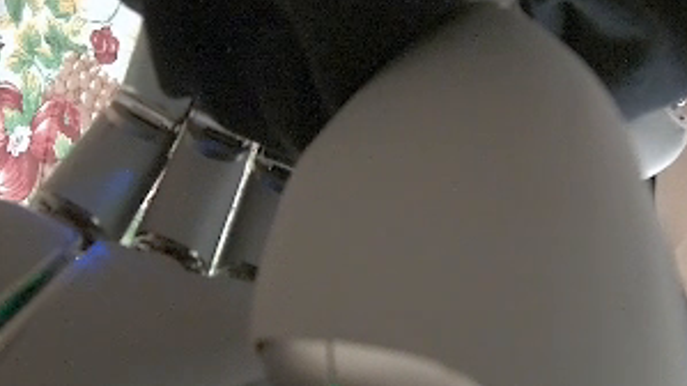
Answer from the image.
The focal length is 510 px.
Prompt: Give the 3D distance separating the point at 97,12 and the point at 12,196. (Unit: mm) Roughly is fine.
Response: 211

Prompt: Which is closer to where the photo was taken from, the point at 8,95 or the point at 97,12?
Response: point at 8,95

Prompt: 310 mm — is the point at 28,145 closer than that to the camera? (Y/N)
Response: N

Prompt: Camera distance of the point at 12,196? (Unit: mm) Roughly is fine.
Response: 531

